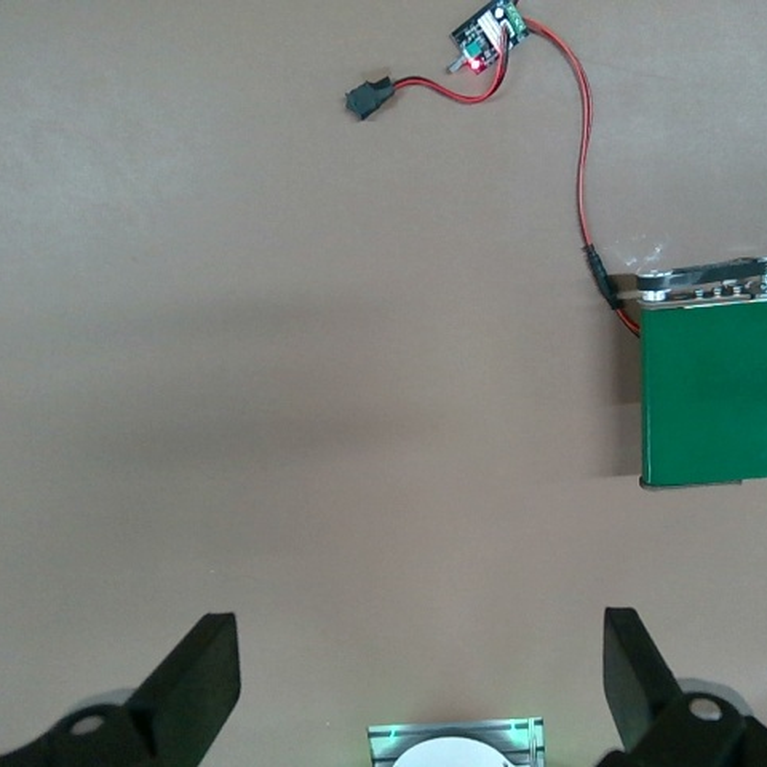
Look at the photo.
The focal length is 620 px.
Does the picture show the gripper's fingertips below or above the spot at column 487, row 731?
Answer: Above
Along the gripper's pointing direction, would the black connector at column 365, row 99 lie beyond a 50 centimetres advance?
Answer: Nope
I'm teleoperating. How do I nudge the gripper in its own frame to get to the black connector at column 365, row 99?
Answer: Left by 0.066 metres, then up by 0.258 metres, then forward by 0.335 metres
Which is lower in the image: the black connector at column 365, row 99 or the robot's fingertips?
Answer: The robot's fingertips
